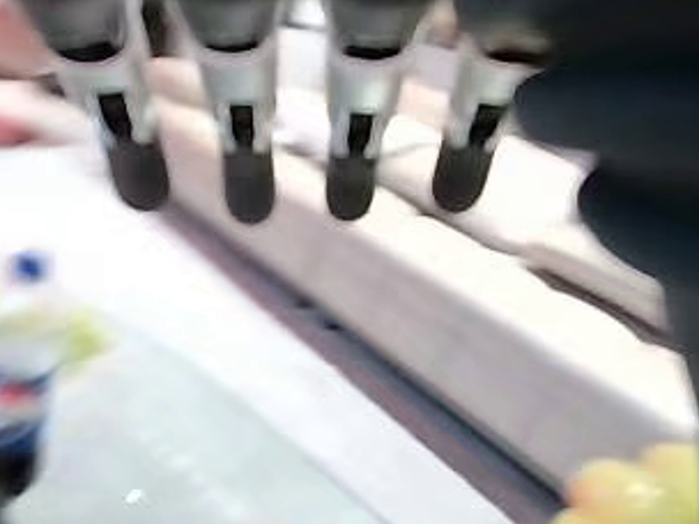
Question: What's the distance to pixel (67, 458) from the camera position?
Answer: Maybe 640 mm.

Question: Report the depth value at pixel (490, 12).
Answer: Depth: 54 mm.

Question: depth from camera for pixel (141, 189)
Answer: About 165 mm.

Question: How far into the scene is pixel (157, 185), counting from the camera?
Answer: Estimated at 169 mm.

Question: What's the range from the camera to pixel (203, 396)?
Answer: It's about 838 mm away.

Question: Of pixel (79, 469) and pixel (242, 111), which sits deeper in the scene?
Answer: My answer is pixel (79, 469).

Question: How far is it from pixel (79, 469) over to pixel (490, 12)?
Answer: Roughly 665 mm in a straight line.

